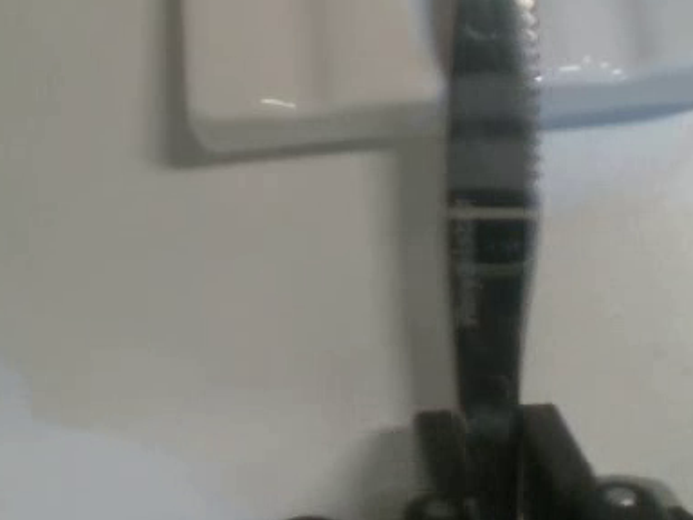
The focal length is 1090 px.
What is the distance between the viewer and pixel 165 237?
0.21 meters

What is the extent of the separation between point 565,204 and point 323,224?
4.7 cm

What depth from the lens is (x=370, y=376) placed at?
0.696 ft

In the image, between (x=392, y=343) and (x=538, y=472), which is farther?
(x=392, y=343)

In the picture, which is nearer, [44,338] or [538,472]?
[538,472]

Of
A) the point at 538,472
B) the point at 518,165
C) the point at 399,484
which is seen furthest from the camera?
the point at 399,484

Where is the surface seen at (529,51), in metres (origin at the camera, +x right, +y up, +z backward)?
(0.032, 0.036, -0.193)

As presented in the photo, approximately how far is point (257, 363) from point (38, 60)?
0.08 metres

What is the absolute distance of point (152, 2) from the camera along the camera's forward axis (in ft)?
0.72

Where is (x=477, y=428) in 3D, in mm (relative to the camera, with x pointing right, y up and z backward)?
(21, -27, -178)

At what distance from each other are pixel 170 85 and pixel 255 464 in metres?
0.08

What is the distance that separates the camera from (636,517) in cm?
13.3

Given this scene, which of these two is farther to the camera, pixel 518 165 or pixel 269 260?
pixel 269 260

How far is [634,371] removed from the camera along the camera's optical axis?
0.21 meters

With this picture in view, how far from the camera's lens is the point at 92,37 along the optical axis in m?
0.22

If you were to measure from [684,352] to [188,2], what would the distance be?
11.5 cm

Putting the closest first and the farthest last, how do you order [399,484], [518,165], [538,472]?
[538,472], [518,165], [399,484]

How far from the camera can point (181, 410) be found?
211 millimetres

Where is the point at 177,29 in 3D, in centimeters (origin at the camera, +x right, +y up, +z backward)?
(-3.4, 4.6, -22.0)

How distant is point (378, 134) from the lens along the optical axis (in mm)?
210

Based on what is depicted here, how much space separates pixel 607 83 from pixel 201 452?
0.10 m

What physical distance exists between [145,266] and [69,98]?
0.123 ft

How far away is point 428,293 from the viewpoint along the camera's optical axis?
0.21 metres
